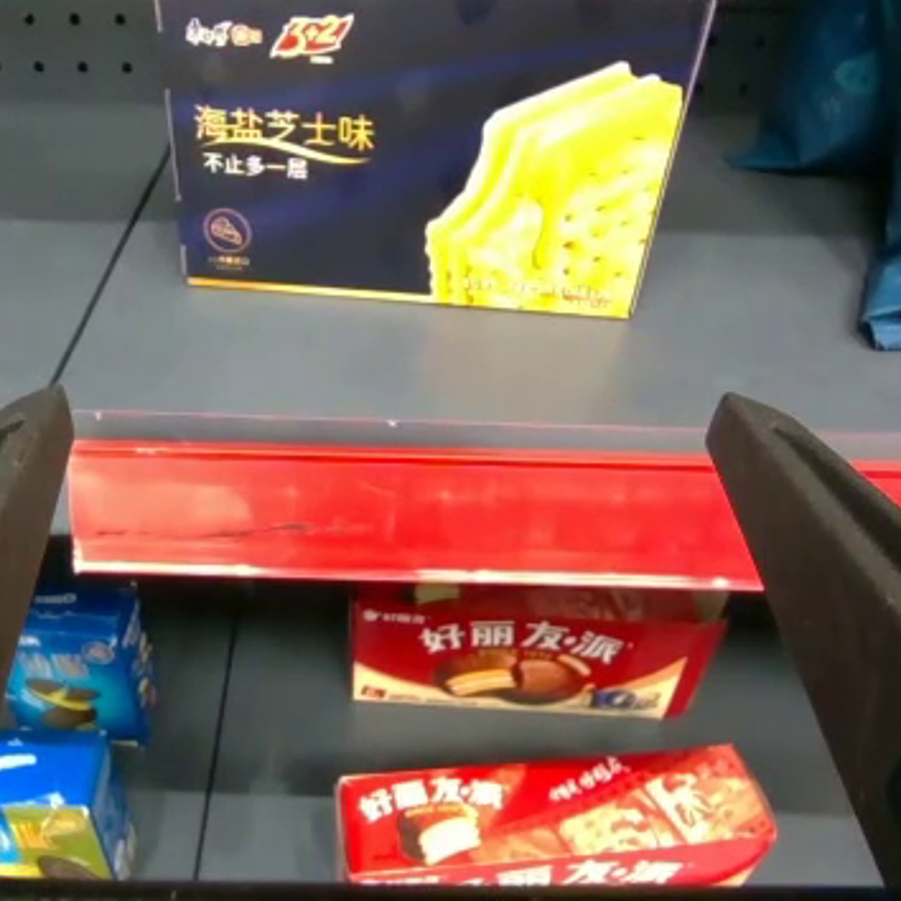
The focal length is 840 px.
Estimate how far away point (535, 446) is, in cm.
25.8
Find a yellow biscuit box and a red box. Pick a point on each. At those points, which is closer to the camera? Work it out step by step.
Yellow biscuit box: at (428, 125), depth ≈ 29.9 cm
Red box: at (637, 820), depth ≈ 47.1 cm
Comparison: 29.9 < 47.1
Closer to the camera: yellow biscuit box
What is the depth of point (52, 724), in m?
0.585
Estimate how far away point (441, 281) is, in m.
0.323
